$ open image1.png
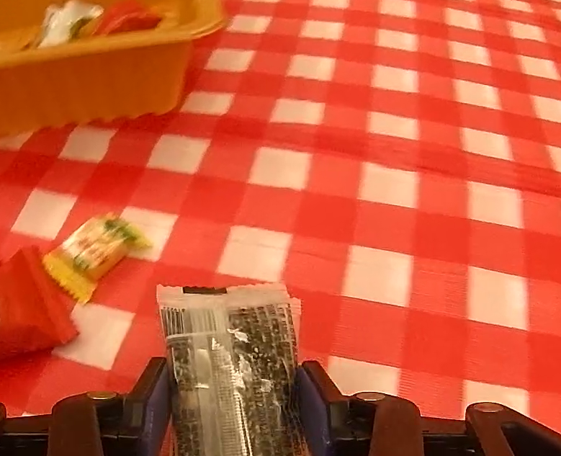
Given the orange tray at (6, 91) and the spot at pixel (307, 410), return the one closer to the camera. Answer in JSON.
{"value": "spot at pixel (307, 410)"}
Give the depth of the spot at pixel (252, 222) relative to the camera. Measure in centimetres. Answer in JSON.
{"value_cm": 25.2}
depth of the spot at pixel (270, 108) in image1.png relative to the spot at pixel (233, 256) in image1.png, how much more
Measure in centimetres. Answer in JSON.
{"value_cm": 7.3}
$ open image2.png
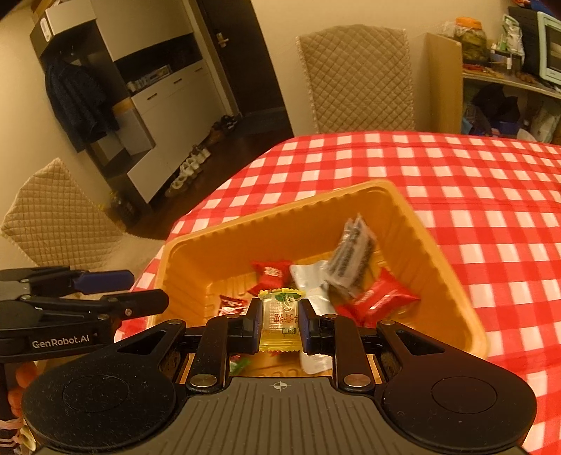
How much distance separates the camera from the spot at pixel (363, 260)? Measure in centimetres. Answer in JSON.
{"value_cm": 25.9}
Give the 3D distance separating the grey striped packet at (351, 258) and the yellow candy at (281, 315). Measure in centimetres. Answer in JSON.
{"value_cm": 13.7}
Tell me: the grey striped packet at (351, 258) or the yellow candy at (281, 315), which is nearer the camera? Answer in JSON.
{"value": "yellow candy"}
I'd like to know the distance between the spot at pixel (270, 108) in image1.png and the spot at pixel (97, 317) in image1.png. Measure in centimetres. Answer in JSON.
{"value_cm": 16.0}
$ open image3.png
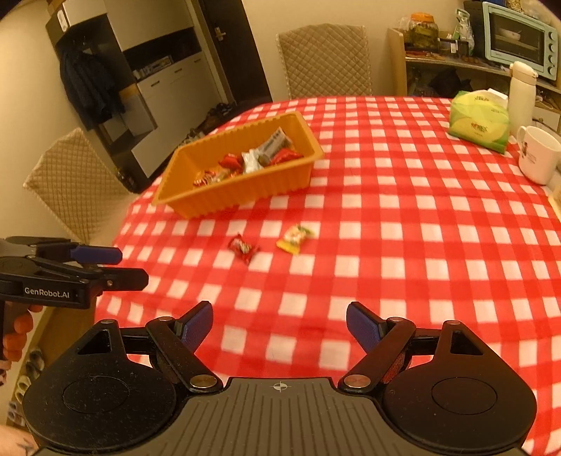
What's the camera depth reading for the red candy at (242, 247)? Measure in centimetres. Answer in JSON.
{"value_cm": 34.4}
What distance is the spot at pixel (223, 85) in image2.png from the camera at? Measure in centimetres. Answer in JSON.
{"value_cm": 260.7}
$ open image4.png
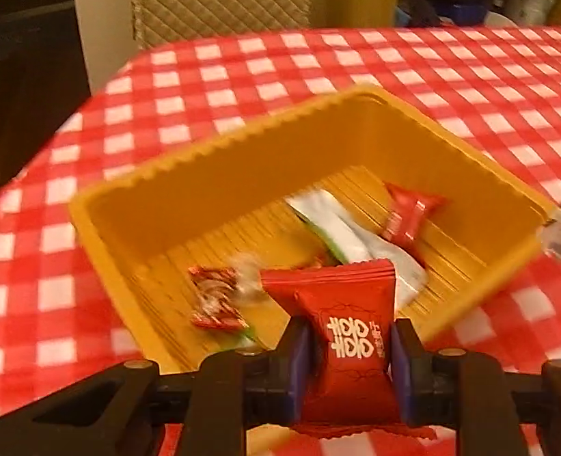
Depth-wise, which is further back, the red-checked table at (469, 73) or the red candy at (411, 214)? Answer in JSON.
{"value": "red-checked table"}
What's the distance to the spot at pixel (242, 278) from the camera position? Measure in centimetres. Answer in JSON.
{"value_cm": 34.6}
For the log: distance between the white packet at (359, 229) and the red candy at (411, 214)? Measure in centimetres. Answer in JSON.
{"value_cm": 3.9}
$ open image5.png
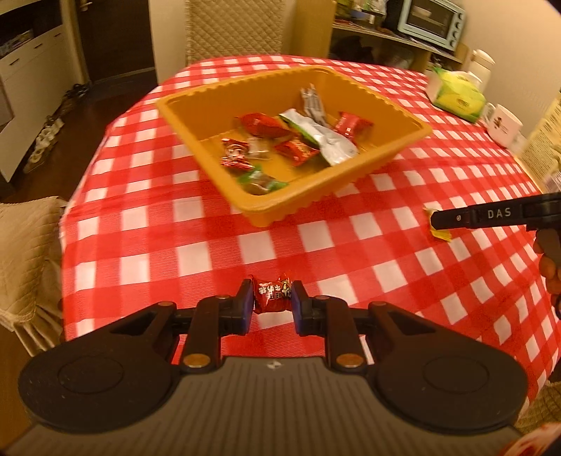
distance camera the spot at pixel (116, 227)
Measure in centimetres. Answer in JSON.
{"value_cm": 22.7}
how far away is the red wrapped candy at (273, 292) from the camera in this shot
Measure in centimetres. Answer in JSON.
{"value_cm": 14.3}
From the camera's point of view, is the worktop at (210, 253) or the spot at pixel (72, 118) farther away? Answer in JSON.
{"value": "spot at pixel (72, 118)"}
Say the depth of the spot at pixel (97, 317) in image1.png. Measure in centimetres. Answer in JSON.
{"value_cm": 21.7}
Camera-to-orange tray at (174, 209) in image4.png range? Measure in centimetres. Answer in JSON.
{"value_cm": 36.7}
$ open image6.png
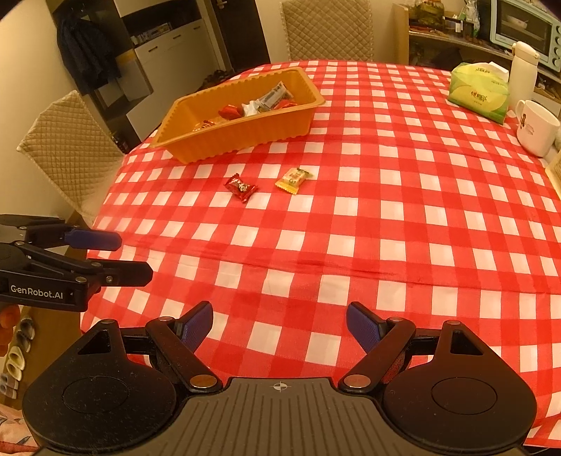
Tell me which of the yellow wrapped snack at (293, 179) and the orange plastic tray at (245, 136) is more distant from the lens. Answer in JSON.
{"value": "orange plastic tray"}
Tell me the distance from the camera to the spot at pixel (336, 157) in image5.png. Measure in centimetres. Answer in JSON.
{"value_cm": 28.8}
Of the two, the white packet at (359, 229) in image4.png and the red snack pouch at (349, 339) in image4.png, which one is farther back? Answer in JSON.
{"value": "white packet"}
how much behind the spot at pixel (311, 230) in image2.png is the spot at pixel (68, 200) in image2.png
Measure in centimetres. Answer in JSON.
{"value_cm": 57.6}
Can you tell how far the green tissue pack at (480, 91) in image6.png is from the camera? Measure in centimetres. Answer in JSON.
{"value_cm": 33.3}
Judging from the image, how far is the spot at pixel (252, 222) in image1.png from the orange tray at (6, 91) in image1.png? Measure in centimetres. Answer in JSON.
{"value_cm": 15.7}
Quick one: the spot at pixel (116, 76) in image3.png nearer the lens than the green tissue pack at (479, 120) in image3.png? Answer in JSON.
{"value": false}
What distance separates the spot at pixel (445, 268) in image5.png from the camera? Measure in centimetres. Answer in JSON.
{"value_cm": 23.0}
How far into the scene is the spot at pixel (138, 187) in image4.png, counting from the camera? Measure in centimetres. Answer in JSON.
{"value_cm": 34.6}
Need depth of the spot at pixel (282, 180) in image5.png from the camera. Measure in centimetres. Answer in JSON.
{"value_cm": 28.0}
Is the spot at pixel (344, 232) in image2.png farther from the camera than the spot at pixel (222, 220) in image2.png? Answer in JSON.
{"value": false}
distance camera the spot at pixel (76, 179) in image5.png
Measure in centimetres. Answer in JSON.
{"value_cm": 127.1}
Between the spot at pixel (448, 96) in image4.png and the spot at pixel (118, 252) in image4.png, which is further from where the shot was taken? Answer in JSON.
{"value": "spot at pixel (448, 96) in image4.png"}
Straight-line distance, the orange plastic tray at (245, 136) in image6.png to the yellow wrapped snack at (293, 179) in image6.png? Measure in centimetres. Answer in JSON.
{"value_cm": 12.3}
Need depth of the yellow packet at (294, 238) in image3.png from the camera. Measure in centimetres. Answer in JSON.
{"value_cm": 33.8}
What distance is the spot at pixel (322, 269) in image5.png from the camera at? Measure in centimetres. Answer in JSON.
{"value_cm": 22.2}
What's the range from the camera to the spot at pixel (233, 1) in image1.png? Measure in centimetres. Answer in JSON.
{"value_cm": 41.7}
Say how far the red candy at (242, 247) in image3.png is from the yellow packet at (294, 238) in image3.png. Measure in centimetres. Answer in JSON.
{"value_cm": 6.8}
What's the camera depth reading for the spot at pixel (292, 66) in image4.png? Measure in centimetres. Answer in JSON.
{"value_cm": 57.7}
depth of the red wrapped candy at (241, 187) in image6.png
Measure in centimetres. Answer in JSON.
{"value_cm": 33.3}
